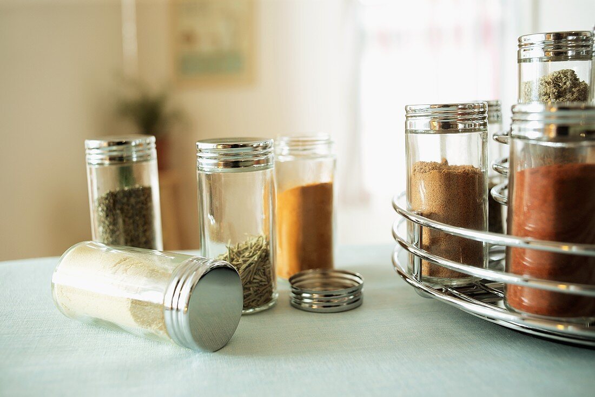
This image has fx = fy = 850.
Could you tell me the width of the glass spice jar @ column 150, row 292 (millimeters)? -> The real width of the glass spice jar @ column 150, row 292 is roughly 44mm.
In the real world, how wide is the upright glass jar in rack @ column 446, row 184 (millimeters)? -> To fit around the upright glass jar in rack @ column 446, row 184, the fingers should spread 43mm.
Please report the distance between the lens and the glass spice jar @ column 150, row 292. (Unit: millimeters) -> Relative to the camera, the glass spice jar @ column 150, row 292 sits at a depth of 424mm.
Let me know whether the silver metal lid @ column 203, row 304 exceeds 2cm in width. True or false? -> True.
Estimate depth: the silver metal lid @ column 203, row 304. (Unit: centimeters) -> The depth of the silver metal lid @ column 203, row 304 is 41.8cm.
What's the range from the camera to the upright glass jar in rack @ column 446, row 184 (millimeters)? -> The upright glass jar in rack @ column 446, row 184 is at a depth of 453mm.
